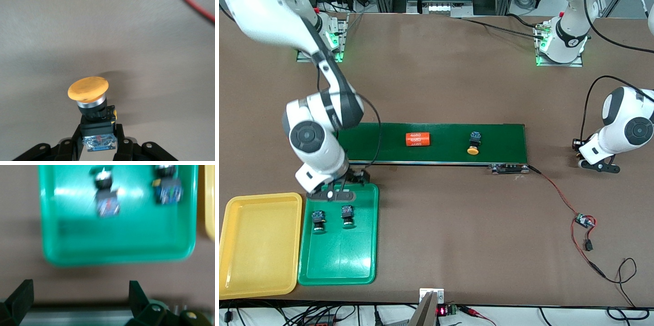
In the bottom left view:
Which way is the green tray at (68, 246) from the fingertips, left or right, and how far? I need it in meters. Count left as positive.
+0.032
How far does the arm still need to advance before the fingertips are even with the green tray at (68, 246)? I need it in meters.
0.124
